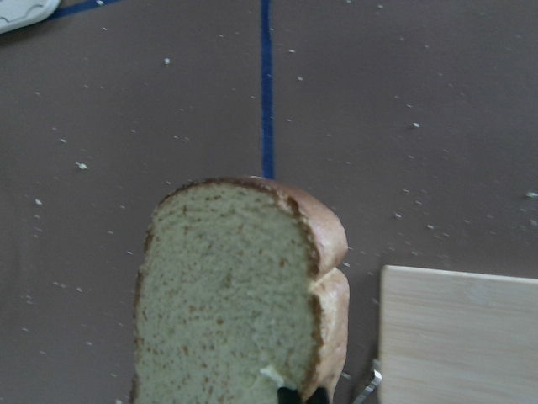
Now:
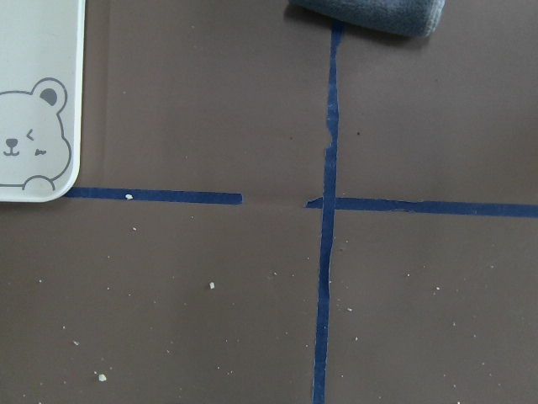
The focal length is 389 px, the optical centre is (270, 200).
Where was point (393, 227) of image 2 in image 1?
out of view
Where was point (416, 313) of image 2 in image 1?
[361, 38]
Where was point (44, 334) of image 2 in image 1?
[40, 138]
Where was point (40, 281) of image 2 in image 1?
[38, 94]
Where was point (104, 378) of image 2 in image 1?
[84, 166]
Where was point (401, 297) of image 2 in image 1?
[344, 25]
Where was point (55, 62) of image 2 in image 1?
out of view
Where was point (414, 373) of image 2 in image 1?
[364, 101]
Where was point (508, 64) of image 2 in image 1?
out of view
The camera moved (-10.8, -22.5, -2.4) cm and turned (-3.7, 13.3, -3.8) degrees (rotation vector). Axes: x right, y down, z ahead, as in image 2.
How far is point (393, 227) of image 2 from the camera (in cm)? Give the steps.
Same point in image 1: out of view, so can't triangulate
Estimated depth ≈ 31.3 cm
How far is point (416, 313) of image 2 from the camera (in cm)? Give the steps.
Same point in image 1: (361, 38)
Lens distortion: small
With the camera's turn undone = (361, 38) rotated by (3.7, -13.3, 3.8) degrees = (282, 17)
Disparity in y = 17 − 313 = -296 px
Pixels from centre = 17 − 200 = -183 px
Depth = (focal length × move down − pixels from centre × move ahead) / disparity = (389 × (-22.5) − (-183) × (-2.4)) / (-296) = (-8752.5 − 439.2) / (-296) = -9191.7 / (-296) = 31.1 cm
